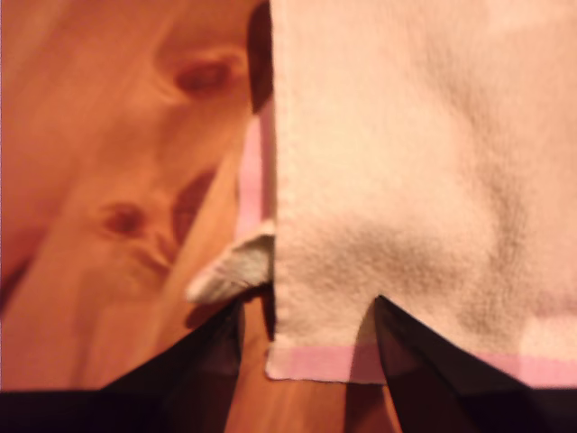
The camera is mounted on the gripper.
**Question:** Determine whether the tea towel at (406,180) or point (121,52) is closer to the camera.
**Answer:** the tea towel at (406,180)

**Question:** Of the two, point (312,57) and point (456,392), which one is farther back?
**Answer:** point (312,57)

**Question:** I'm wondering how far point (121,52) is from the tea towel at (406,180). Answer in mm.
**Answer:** 133 millimetres

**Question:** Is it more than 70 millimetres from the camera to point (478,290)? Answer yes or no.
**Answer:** yes

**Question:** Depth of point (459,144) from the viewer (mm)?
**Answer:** 136 millimetres

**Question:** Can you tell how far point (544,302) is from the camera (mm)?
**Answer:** 136 millimetres

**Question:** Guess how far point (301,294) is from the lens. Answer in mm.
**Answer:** 129 millimetres

